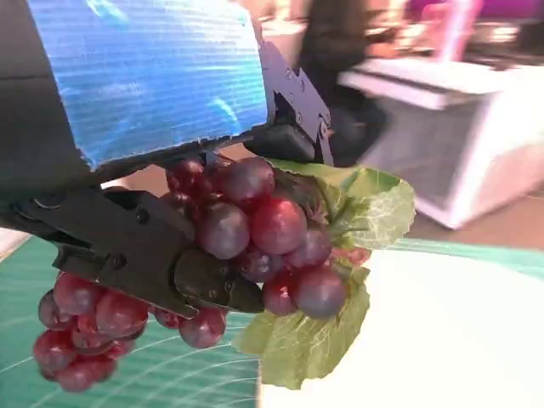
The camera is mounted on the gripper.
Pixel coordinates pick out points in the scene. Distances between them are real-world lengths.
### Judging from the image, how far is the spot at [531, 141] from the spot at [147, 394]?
Approximately 1.73 meters.

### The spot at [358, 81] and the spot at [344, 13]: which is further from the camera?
The spot at [358, 81].

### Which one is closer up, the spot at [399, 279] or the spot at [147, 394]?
The spot at [147, 394].

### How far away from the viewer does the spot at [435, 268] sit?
Approximately 0.28 meters.

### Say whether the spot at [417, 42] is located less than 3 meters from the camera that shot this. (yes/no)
Yes.

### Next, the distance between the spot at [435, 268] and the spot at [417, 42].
Approximately 1.37 meters.

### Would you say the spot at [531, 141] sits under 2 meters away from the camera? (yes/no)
Yes.

